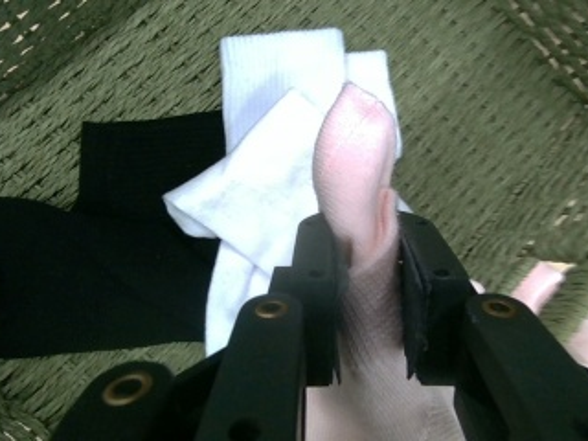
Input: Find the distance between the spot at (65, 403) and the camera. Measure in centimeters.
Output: It's 21.5 centimeters away.
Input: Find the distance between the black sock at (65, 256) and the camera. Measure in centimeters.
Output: It's 20.0 centimeters away.
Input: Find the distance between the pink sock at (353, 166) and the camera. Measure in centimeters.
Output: It's 9.2 centimeters away.
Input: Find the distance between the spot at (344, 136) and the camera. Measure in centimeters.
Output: It's 9.4 centimeters away.
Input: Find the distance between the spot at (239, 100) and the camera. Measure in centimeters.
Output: It's 22.3 centimeters away.
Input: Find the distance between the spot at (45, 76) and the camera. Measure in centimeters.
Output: It's 22.4 centimeters away.
